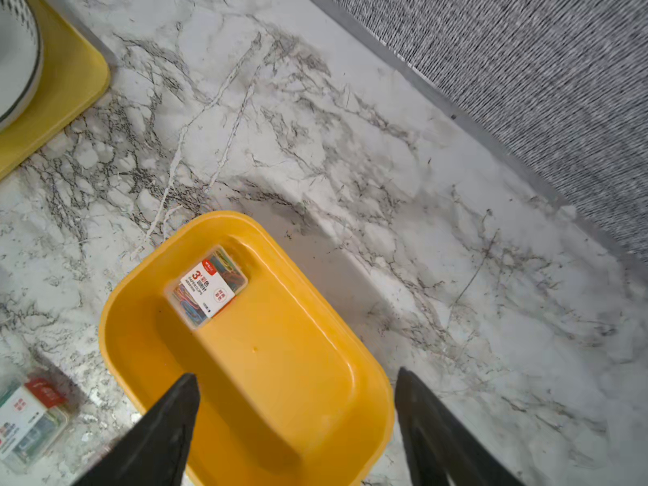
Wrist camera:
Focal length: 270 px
**Question:** Tell me the distance between pixel <426, 264> and pixel <587, 303>. I need it in centimetres.
**Answer:** 21 centimetres.

**Question:** depth from camera for pixel <540, 467>
I need it in centimetres.
**Answer:** 33 centimetres.

**Question:** Between pixel <184, 451> and pixel <426, 264>, which is at greater depth?
**Answer:** Pixel <426, 264>.

**Question:** Compute the depth of pixel <587, 303> in camera coordinates. I need it in centimetres.
**Answer:** 37 centimetres.

**Question:** What's the depth to pixel <151, 186> (centimetres)?
**Answer:** 29 centimetres.

**Question:** Work out how far pixel <165, 172> is from the camera's viewpoint. I need it in centimetres.
**Answer:** 30 centimetres.

**Question:** Along the viewing direction, how far away is pixel <504, 335> (centimetres)?
**Answer:** 34 centimetres.

